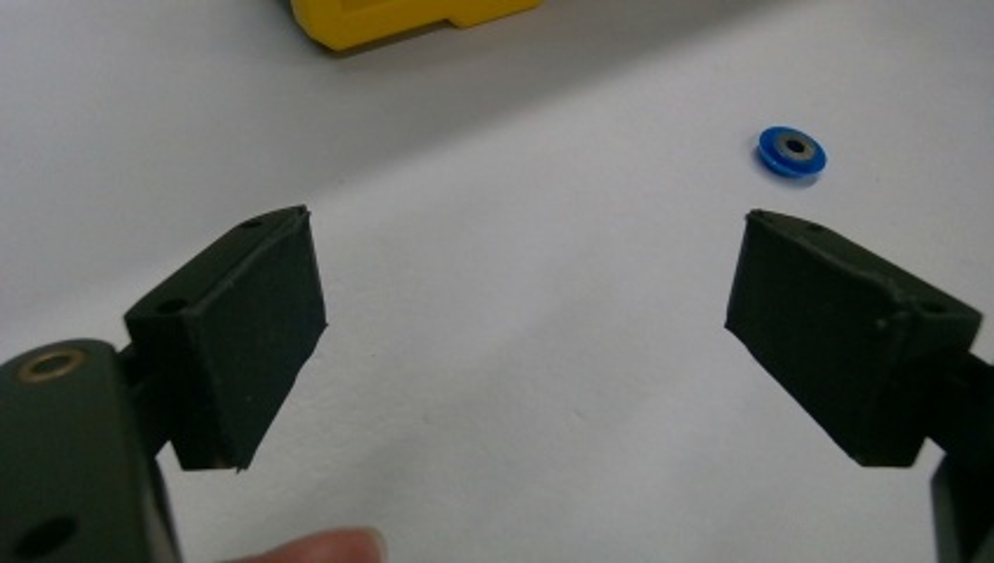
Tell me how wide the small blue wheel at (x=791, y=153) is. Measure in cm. My estimate is 3 centimetres.
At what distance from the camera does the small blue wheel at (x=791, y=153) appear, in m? Somewhere near 0.22 metres.
